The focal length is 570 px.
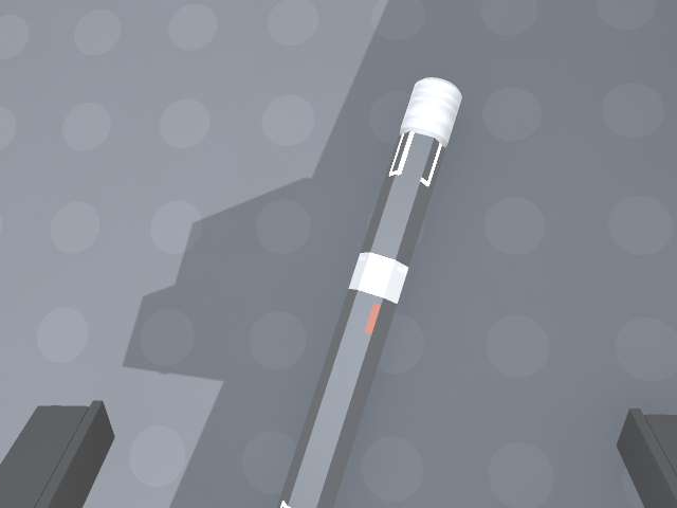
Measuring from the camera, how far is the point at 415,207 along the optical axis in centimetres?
11.9

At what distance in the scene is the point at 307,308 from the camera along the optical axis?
12.8 cm

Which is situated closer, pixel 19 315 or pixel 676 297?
pixel 676 297

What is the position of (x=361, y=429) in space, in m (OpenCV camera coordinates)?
(0.005, 0.037, 0.122)

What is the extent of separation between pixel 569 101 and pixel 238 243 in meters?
0.082

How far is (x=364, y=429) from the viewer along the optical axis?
0.122m

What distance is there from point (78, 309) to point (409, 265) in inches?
3.09

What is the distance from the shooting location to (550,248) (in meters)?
0.122

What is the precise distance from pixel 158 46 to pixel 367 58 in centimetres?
5.4

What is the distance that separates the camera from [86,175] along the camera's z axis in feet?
0.467

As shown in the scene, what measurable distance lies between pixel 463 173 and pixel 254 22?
6.5 cm

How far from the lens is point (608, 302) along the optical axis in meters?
0.119

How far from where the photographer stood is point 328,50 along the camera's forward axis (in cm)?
13.9

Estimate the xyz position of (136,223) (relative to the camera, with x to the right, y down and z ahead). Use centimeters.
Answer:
(-4.8, -0.7, 13.8)

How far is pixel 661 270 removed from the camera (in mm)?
118
